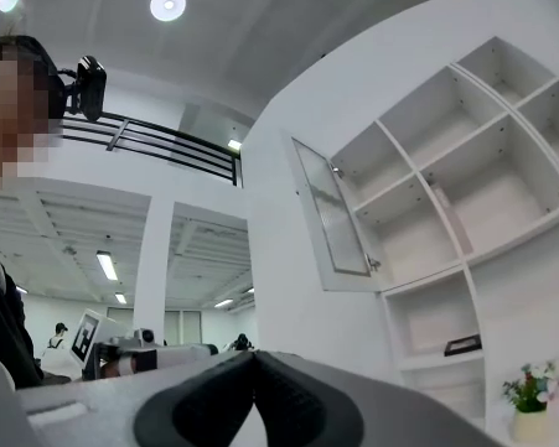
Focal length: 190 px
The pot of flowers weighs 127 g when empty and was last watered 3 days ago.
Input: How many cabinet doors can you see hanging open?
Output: You can see one open cabinet door.
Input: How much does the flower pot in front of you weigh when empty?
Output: 127 g
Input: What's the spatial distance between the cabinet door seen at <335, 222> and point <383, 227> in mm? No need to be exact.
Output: 411 mm
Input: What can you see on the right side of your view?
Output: White shelves, a small dark object, flowers in a pale pot
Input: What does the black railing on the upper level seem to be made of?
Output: Painted metal
